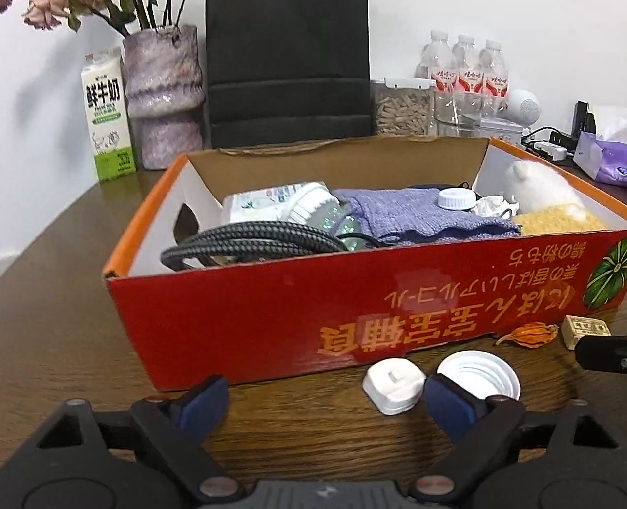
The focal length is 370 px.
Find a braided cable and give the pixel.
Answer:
(252, 247)

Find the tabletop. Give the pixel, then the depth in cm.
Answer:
(35, 303), 24.9 cm

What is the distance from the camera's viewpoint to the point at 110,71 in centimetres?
49.4

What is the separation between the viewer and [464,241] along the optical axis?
0.485ft

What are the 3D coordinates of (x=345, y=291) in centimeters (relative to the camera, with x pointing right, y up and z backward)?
(1.3, -1.5, -15.1)

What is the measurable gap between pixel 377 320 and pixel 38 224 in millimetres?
853

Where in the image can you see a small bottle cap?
(457, 198)

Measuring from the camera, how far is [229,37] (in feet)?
1.60

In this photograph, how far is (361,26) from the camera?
491 millimetres

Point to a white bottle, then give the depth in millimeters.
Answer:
(311, 204), 220 millimeters

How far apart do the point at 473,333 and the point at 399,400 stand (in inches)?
2.38

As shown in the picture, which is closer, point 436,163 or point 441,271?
point 441,271

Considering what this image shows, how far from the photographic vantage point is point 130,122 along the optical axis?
1.808 feet

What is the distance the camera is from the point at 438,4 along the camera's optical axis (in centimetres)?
56.6

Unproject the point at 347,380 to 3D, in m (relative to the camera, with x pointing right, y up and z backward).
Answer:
(0.017, -0.063, -0.176)

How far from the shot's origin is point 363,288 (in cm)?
15.1

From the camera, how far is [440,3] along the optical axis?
22.29 inches

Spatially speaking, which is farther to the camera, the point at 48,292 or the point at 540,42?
the point at 540,42

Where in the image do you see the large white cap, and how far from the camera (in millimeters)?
[480, 377], 153 millimeters

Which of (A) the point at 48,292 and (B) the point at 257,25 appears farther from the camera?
(B) the point at 257,25

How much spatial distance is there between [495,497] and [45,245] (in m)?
0.47

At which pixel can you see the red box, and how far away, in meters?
(381, 313), 0.161 meters

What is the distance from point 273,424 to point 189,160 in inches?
10.26
